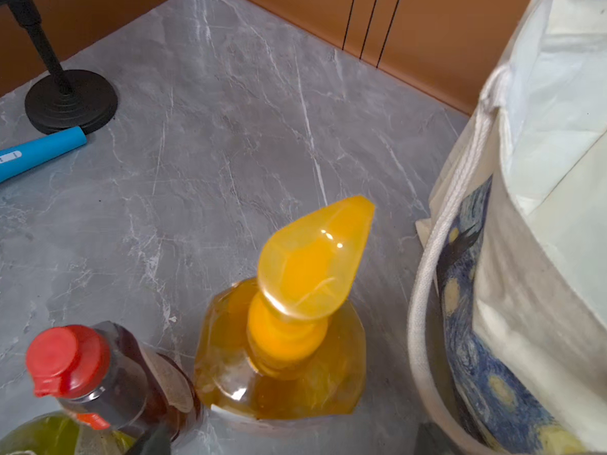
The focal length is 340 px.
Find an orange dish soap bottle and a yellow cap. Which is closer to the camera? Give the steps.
Orange dish soap bottle: at (281, 345), depth ≈ 13.8 cm
Yellow cap: at (312, 253), depth ≈ 11.2 cm
Depths: 11.2 < 13.8
Closer: yellow cap
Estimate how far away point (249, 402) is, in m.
0.162
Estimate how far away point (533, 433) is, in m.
0.176
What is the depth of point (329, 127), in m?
0.525
